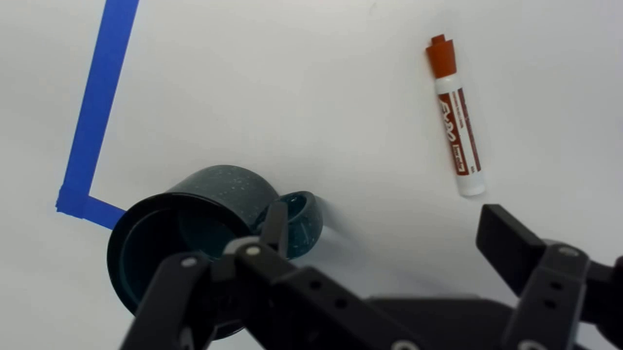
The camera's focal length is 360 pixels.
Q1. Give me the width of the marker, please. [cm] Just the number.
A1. 1.8

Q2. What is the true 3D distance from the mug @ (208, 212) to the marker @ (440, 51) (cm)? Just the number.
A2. 19.2

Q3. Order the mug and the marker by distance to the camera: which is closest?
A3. mug

